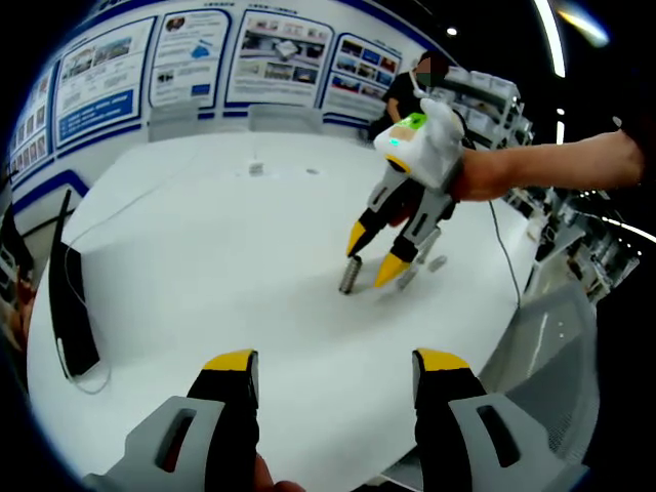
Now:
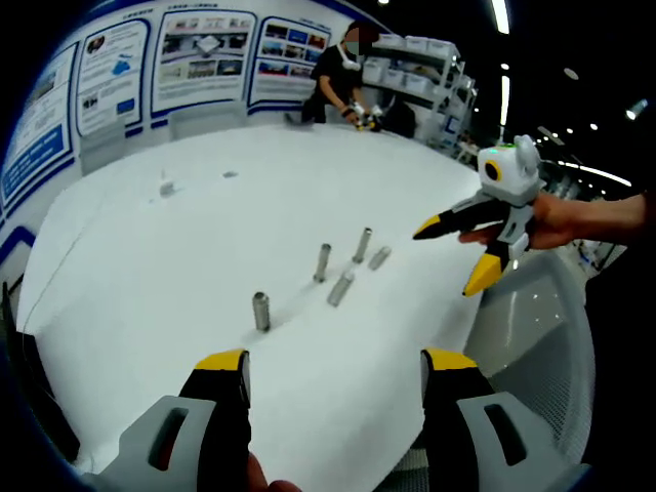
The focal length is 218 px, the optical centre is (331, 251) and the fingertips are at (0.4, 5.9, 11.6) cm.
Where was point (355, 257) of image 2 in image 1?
[417, 260]
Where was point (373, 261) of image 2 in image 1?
[431, 266]
